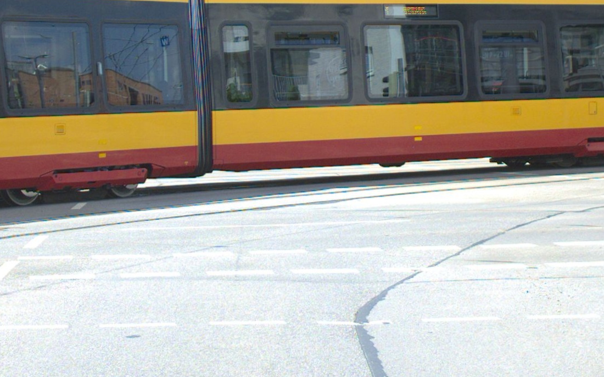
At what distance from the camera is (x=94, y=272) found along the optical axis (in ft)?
50.8

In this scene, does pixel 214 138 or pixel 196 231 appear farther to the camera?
pixel 214 138

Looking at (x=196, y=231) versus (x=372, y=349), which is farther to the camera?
(x=196, y=231)

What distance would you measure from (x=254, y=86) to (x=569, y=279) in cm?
1410

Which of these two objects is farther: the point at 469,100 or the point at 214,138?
the point at 469,100

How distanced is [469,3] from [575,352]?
20.3 meters

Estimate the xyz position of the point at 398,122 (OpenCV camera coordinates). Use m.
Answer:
(1.53, -1.03, 29.84)

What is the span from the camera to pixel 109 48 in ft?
95.9

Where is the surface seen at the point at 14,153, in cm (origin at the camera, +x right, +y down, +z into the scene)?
(-374, -45, 2434)

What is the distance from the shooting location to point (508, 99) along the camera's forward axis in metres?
31.1

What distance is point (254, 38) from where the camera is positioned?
28.4 metres

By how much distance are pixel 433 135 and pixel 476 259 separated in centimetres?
1411

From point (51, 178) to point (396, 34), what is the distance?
9.52m

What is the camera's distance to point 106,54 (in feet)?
95.9

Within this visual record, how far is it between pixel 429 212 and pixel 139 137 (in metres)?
6.07

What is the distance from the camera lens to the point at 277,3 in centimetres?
2863

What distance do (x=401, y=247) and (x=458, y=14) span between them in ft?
44.5

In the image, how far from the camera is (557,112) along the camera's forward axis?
31731mm

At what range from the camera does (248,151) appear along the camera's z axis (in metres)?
28.4

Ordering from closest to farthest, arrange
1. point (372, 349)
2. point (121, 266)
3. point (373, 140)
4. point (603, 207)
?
point (372, 349), point (121, 266), point (603, 207), point (373, 140)

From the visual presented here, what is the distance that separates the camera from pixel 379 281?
1458 cm

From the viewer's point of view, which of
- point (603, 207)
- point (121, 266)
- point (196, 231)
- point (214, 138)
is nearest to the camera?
point (121, 266)

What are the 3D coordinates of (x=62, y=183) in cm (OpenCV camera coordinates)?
(-322, -7, 2525)
